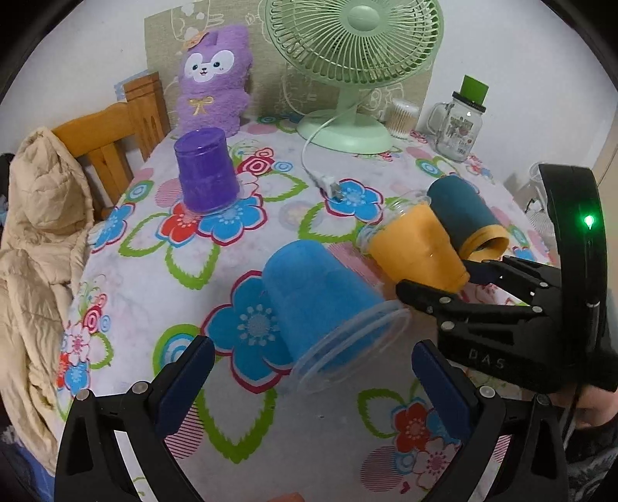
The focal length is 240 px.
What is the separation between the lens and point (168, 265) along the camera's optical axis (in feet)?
0.636

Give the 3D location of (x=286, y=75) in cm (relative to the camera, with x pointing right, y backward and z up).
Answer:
(-4.8, -34.7, 37.9)

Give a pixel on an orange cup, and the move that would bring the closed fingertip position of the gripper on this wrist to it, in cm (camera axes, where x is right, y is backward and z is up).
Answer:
(417, 247), offset (7.6, -2.7, 5.0)

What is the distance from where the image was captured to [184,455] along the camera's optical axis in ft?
0.357

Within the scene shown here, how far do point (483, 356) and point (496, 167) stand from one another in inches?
30.67

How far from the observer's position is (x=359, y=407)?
0.143 meters

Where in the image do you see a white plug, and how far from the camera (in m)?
(328, 182), 0.251 m

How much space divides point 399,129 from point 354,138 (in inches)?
5.64

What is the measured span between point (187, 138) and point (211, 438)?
25.9 centimetres

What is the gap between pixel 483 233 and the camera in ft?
0.607

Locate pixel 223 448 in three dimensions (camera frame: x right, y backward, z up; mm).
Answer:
(-59, -118, -120)

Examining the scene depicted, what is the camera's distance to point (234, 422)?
0.130m

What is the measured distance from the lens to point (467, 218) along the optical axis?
0.202 metres

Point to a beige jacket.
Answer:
(39, 232)

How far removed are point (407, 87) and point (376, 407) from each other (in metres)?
0.567

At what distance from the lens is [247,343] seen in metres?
0.164

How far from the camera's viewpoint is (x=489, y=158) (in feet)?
1.692

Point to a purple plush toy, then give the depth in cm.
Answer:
(213,77), 26.0 cm

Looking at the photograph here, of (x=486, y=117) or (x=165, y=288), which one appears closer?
(x=165, y=288)

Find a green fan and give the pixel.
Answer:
(352,58)

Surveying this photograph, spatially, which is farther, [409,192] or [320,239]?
[409,192]

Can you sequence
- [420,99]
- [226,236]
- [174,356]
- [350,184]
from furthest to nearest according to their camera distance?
[420,99] → [350,184] → [226,236] → [174,356]

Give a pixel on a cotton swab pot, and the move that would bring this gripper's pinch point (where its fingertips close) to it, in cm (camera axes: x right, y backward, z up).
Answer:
[402, 116], offset (17.6, -23.5, 33.1)
